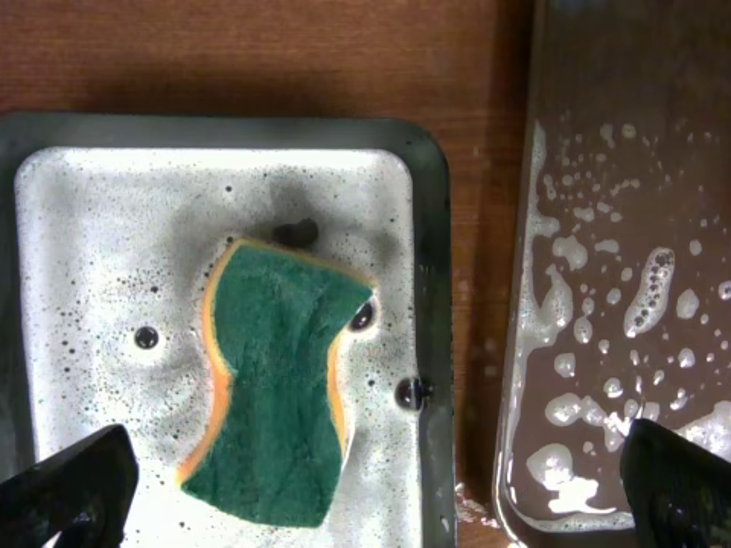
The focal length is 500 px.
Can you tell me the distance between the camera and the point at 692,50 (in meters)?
0.279

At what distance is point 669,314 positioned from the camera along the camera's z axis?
0.282 m

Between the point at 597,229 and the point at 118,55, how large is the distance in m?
0.256

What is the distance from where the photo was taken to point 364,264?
24.0cm

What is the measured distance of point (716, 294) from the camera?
0.287 m

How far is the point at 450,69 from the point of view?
253 mm

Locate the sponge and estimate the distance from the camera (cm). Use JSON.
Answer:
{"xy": [274, 379], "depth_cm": 21.0}

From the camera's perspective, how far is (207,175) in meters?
0.228

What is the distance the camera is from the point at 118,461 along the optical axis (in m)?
0.092

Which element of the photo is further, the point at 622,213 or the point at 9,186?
the point at 622,213

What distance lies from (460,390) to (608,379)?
3.54 inches

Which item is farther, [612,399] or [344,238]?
[612,399]

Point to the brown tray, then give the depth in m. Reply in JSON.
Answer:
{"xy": [718, 181], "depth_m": 0.285}

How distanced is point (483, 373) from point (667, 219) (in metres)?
0.142

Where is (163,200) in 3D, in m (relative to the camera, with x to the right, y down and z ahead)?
(-0.090, -0.033, 0.225)

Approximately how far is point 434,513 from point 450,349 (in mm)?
83

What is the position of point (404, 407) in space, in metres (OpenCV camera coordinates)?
(0.019, 0.066, 0.245)

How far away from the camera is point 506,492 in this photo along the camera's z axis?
26.6 cm
